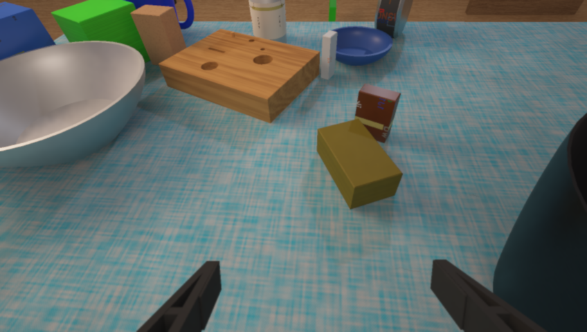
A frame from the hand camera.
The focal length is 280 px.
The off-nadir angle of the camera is 43°.
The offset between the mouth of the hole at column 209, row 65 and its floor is 7 mm.
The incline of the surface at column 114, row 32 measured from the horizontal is 90°.
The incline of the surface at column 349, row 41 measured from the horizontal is 39°.
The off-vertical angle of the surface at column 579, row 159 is 9°.
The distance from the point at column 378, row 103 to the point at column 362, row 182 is 85 mm.
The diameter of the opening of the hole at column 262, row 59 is 24 mm.
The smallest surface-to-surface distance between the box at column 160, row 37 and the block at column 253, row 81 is 21 mm.
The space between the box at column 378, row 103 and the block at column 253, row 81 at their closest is 84 mm.
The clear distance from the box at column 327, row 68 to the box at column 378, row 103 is 94 mm.
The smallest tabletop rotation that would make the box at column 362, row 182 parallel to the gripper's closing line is 71°.
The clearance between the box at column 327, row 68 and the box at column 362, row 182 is 118 mm.
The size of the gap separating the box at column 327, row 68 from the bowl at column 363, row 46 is 7 mm.
